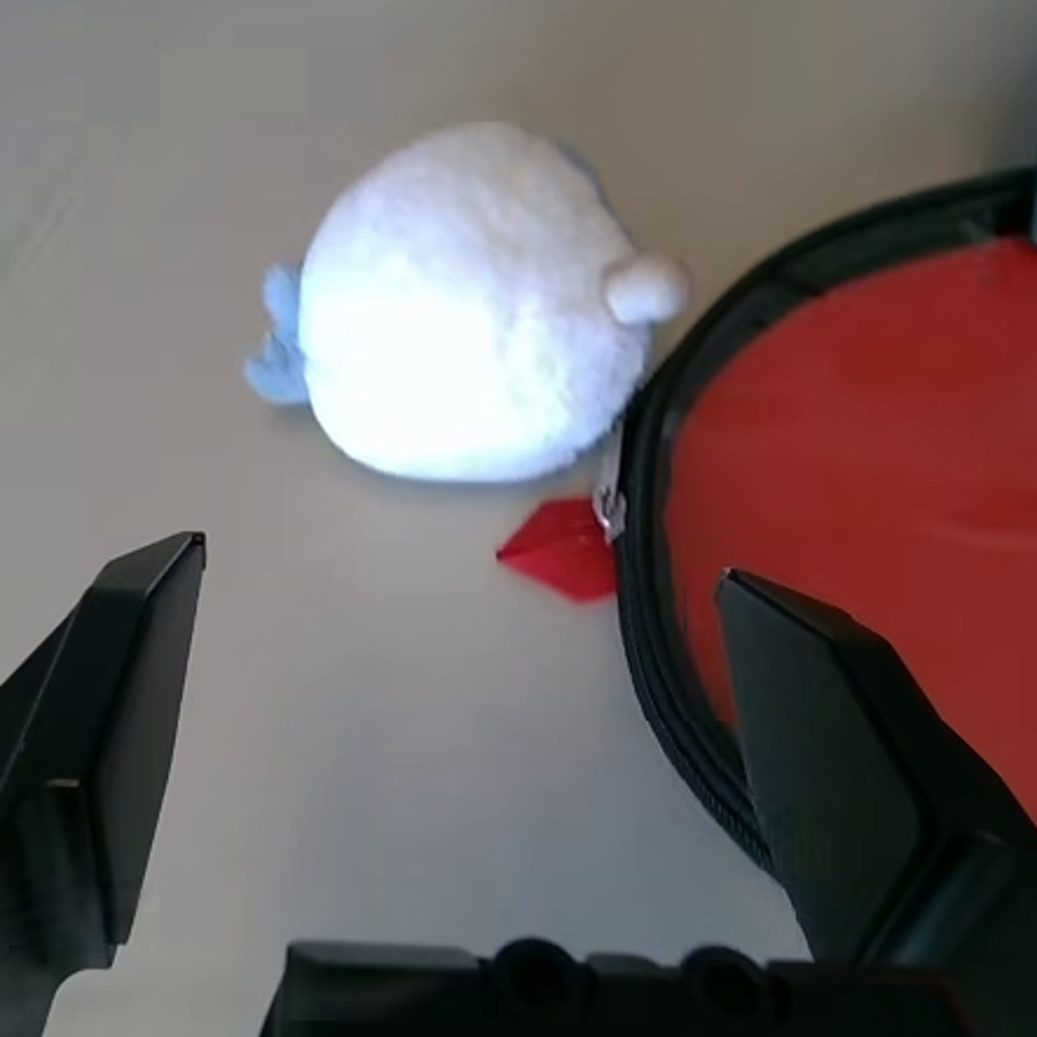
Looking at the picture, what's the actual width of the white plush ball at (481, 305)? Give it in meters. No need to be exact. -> 0.09 meters
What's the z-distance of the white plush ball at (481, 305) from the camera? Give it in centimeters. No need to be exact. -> 21 centimeters
